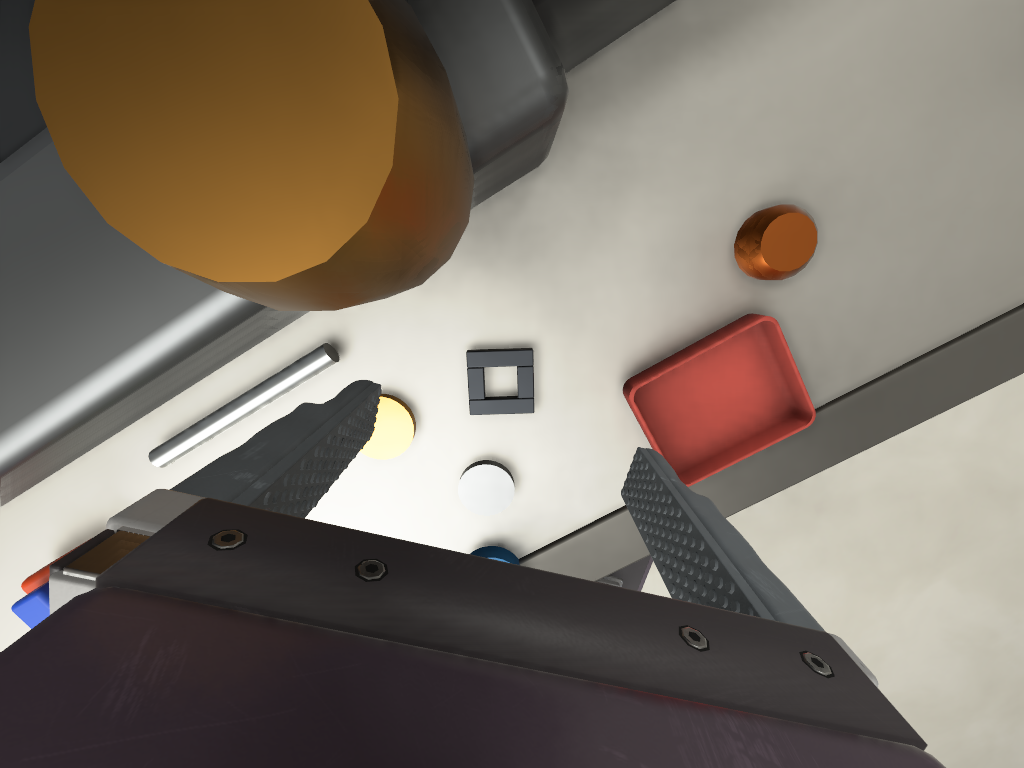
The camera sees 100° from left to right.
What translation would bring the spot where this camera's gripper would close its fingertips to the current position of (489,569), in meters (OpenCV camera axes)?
(-0.001, 0.006, -0.114)

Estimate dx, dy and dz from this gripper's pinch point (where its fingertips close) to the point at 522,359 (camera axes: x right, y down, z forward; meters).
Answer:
(0.010, -0.042, 0.123)

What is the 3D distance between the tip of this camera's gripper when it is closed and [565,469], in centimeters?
16.6

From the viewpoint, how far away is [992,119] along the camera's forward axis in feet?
0.907

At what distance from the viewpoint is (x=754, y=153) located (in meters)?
0.281

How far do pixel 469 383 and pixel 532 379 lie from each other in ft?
0.150

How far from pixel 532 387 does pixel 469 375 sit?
0.046m

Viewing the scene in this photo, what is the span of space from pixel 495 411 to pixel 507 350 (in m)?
0.046

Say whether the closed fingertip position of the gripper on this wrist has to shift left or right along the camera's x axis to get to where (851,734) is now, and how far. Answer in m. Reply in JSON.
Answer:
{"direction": "right", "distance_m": 0.048}

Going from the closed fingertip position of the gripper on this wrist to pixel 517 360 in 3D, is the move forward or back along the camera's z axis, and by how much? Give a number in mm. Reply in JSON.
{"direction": "forward", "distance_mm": 123}

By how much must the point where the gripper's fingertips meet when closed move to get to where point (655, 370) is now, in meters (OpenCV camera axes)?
(0.103, -0.034, 0.117)

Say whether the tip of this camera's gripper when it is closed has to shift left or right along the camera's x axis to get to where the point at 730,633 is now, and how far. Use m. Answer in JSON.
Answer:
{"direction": "right", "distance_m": 0.038}

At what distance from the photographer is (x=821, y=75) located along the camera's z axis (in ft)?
0.884

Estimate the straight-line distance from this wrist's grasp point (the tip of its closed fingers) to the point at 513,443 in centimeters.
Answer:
15.0

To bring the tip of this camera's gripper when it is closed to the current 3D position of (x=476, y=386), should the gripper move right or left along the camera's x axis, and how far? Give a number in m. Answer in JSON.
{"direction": "left", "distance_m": 0.023}

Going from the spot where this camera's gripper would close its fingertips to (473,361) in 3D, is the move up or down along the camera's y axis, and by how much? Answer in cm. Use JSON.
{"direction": "up", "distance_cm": 4.1}

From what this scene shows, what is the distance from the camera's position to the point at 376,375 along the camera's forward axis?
1.041ft

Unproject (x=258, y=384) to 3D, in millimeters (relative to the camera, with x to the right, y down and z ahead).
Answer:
(-182, 0, 308)

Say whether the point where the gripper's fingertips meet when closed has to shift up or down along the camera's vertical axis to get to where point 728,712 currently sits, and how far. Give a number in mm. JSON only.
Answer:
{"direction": "down", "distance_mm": 18}

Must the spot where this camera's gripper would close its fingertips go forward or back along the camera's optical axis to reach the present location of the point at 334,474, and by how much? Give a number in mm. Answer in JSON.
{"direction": "back", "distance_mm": 46}
